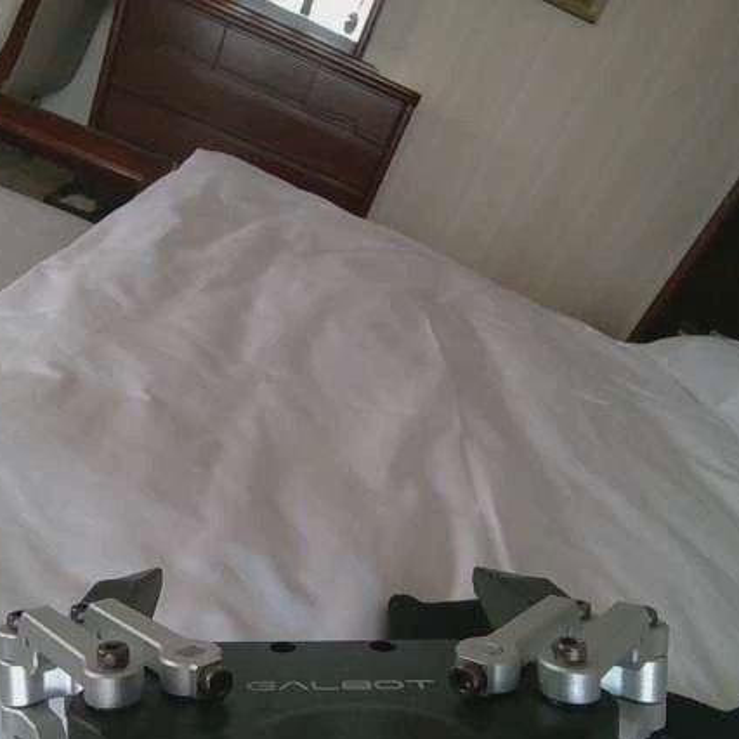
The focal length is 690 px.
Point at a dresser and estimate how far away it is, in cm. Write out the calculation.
Position in the image: (200, 73)
Edge pixels: (106, 52), (400, 137)
Apparent span = √((400 − 106)² + (137 − 52)²) = 306 px
Actual span ≈ 114.8 cm
Depth = focal length × actual span / apparent span = 690 × 114.8 / 306 = 258.9 cm
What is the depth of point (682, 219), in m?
3.215
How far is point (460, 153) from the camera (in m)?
3.113
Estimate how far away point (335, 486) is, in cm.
47.2
